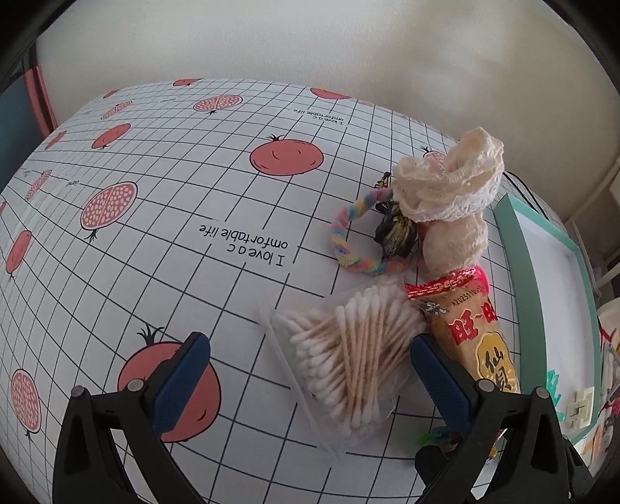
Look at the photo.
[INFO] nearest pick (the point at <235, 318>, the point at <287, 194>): the point at <235, 318>
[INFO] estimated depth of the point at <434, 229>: 12.2 cm
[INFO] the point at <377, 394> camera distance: 10.0 cm
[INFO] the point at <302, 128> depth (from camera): 24.2 cm
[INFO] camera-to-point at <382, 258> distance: 16.1 cm
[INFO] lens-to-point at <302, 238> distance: 16.6 cm
